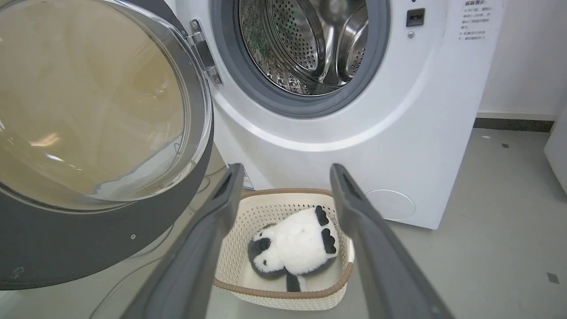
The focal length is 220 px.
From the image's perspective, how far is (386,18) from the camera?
31.2 centimetres

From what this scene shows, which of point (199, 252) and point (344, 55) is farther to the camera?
point (344, 55)

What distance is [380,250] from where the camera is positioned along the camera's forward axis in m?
0.07

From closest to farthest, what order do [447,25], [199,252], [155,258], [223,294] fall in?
1. [199,252]
2. [447,25]
3. [223,294]
4. [155,258]

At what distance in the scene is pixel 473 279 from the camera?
0.44 meters

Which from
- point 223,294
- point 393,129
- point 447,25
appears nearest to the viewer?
point 447,25

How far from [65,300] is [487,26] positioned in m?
1.14

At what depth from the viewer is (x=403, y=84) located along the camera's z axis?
0.36 meters

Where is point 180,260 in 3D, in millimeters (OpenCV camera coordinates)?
(-30, 30, 62)

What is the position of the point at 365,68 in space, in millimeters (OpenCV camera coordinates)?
(139, -149, 366)

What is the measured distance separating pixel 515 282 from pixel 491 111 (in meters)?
0.58

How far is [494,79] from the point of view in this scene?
67.2 centimetres

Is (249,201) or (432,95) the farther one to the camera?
(249,201)

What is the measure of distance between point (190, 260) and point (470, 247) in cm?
65.5

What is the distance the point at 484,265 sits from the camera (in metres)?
0.45

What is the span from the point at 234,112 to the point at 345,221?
0.52 m

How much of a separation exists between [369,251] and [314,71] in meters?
0.79

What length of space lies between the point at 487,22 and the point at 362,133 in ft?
0.79

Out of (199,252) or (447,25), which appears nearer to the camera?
(199,252)

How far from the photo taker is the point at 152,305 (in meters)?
0.05

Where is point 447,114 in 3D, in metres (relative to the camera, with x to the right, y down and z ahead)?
(0.261, -0.067, 0.339)

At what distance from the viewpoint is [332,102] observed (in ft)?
1.43

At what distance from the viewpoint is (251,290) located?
15.17 inches
